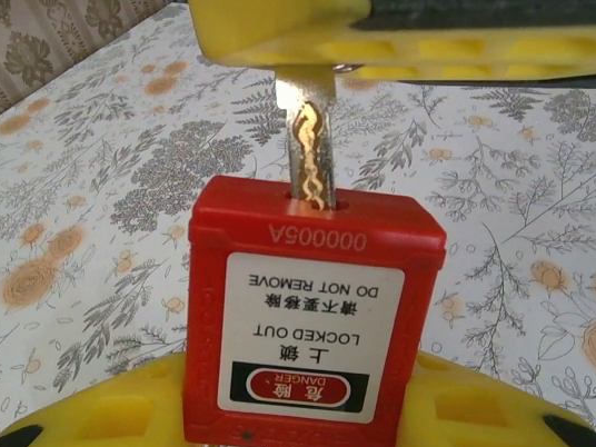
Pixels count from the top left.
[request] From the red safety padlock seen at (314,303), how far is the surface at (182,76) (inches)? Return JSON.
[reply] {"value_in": 20.3}
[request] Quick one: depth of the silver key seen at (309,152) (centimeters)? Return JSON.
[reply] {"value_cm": 6.8}
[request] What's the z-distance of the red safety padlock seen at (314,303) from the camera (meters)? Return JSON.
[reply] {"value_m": 0.066}
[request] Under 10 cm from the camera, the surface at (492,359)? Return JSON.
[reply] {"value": false}
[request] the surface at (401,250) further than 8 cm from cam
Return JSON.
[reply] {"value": false}
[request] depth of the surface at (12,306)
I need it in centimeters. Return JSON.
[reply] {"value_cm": 31.7}
